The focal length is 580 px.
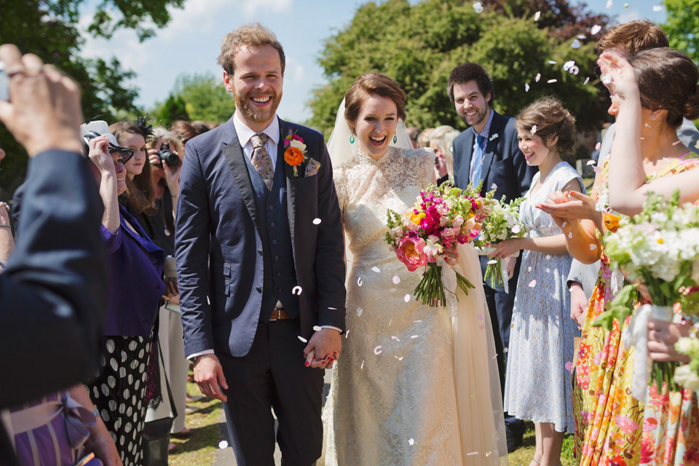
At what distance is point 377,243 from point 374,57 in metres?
23.3

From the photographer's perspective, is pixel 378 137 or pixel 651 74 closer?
pixel 651 74

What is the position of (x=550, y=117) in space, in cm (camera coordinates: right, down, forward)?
(150, -86, 431)

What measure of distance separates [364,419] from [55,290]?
2877mm

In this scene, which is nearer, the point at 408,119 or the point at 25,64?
the point at 25,64

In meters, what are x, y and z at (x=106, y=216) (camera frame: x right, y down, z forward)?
(-1.36, -0.09, 3.24)

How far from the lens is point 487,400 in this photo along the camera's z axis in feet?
12.3

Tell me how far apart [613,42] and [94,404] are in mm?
3890

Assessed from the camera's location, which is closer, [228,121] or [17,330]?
[17,330]

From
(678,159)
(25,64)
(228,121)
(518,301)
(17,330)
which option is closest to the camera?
(17,330)

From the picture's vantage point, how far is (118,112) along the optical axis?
1956cm

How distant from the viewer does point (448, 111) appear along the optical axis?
76.8 ft

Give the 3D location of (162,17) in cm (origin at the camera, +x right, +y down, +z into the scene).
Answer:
(-596, -687, 1847)

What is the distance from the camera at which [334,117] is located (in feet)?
89.4

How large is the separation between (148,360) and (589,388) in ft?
8.42

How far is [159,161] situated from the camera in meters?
5.91

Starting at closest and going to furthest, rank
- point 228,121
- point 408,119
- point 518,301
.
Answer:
point 228,121 < point 518,301 < point 408,119

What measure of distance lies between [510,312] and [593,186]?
2280mm

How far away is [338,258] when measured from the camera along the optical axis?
10.8 feet

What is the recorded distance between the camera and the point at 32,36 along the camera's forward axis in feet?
48.6

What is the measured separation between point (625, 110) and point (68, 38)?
1747 centimetres

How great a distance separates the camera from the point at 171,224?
561 cm

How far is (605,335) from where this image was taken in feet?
9.04
